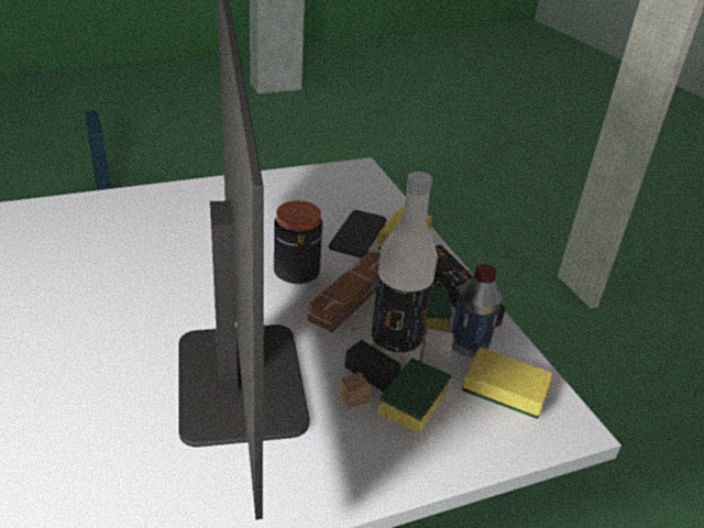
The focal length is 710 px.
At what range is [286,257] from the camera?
1.16 metres

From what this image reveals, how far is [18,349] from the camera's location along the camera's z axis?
1019mm

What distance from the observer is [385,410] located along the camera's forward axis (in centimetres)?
95.8

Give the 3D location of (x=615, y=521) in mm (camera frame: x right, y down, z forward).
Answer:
(672, 658, 1833)

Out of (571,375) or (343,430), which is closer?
(343,430)

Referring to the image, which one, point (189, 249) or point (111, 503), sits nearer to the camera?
point (111, 503)

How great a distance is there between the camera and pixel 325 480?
0.88 metres

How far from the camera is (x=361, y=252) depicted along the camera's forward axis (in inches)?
49.94

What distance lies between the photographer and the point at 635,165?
223.8cm

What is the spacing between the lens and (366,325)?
1.12 metres

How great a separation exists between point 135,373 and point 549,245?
2.18 meters

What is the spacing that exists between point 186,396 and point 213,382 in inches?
1.72

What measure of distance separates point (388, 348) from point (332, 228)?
387mm

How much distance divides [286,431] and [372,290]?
32.9 cm

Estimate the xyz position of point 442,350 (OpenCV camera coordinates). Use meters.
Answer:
(0.131, 0.125, 1.032)

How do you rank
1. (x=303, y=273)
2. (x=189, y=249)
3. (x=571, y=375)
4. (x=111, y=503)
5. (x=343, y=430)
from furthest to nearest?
(x=571, y=375), (x=189, y=249), (x=303, y=273), (x=343, y=430), (x=111, y=503)

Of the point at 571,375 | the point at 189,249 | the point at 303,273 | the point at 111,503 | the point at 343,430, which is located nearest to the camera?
the point at 111,503

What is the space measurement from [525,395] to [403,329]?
0.618 ft

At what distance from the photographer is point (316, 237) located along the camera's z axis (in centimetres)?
114.7

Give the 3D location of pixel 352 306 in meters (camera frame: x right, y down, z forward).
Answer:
(0.001, 0.067, 1.128)

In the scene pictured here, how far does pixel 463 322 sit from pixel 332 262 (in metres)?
0.30

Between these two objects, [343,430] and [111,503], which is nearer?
[111,503]

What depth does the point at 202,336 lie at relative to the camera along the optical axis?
3.467 feet
